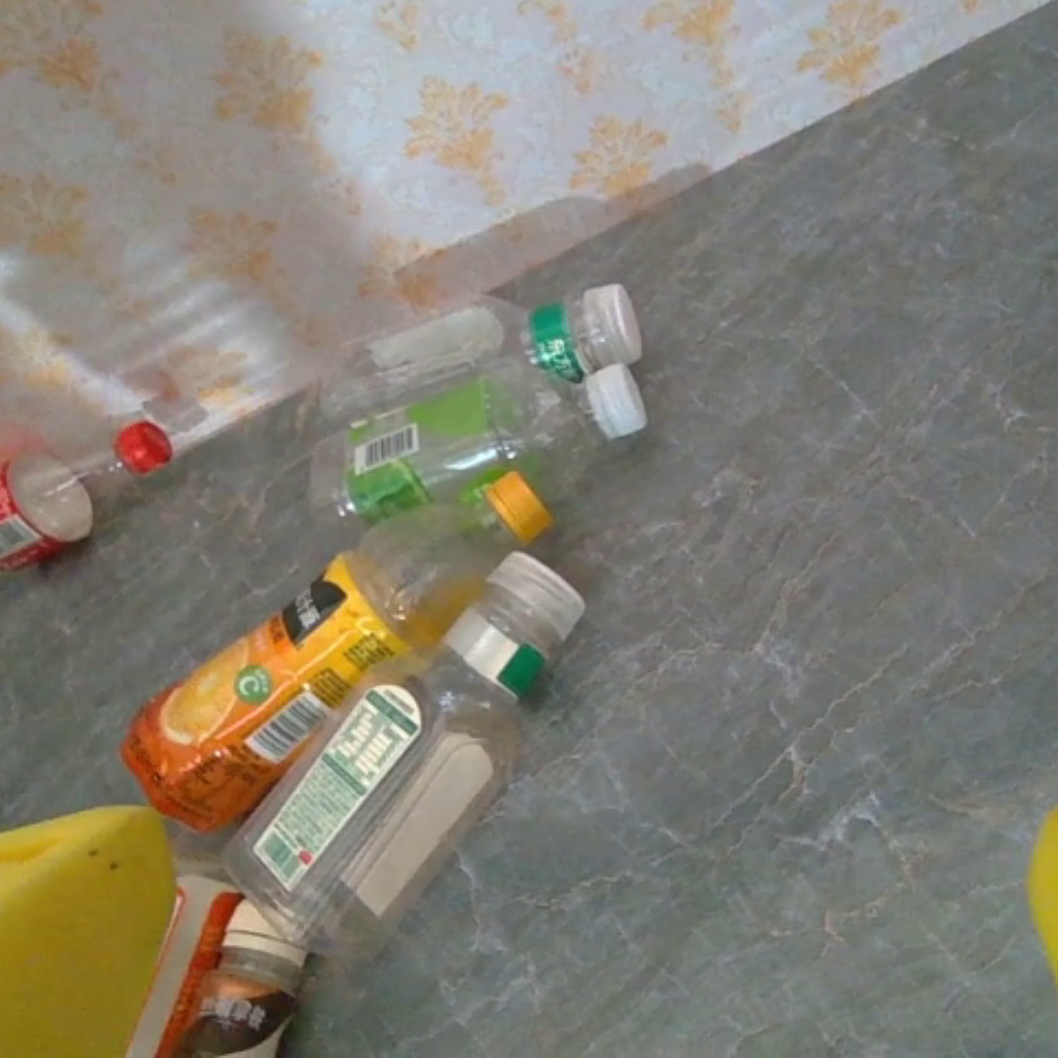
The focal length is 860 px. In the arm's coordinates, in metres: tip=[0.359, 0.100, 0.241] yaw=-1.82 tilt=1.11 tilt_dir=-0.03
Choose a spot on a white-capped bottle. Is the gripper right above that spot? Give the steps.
White-capped bottle: at (404, 783)
Spot straight below the gripper: (884, 1020)
Gap right in the image ≈ -0.146 m
Gap up in the image ≈ 0.073 m
Image right, in the arm's axes = (cos(yaw), sin(yaw)) = (cos(-1.82), sin(-1.82)) = (-0.247, -0.969)
Image up, in the arm's axes = (-sin(yaw), cos(yaw)) = (0.969, -0.247)
Move = gap right × image right + gap up × image up = -0.146 × (-0.247, -0.969) + 0.073 × (0.969, -0.247) = (0.107, 0.123) m
New position = tip + move = (0.359, 0.100) + (0.107, 0.123) = (0.466, 0.223) m
Length of the move = √(0.107² + 0.123²) = 0.163 m
Lined up (within 0.02 m)? 0.163 ≥ 0.02, so no
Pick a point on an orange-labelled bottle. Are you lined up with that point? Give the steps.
Orange-labelled bottle: at (247, 695)
Spot straight below the gripper: (884, 1020)
Gap right in the image ≈ -0.224 m
Gap up in the image ≈ 0.117 m
Image right, in the arm's axes = (cos(yaw), sin(yaw)) = (cos(-1.82), sin(-1.82)) = (-0.247, -0.969)
Image up, in the arm's axes = (-sin(yaw), cos(yaw)) = (0.969, -0.247)
Move = gap right × image right + gap up × image up = -0.224 × (-0.247, -0.969) + 0.117 × (0.969, -0.247) = (0.169, 0.188) m
New position = tip + move = (0.359, 0.100) + (0.169, 0.188) = (0.528, 0.288) m
Length of the move = √(0.169² + 0.188²) = 0.253 m
Lined up (within 0.02 m)? 0.253 ≥ 0.02, so no
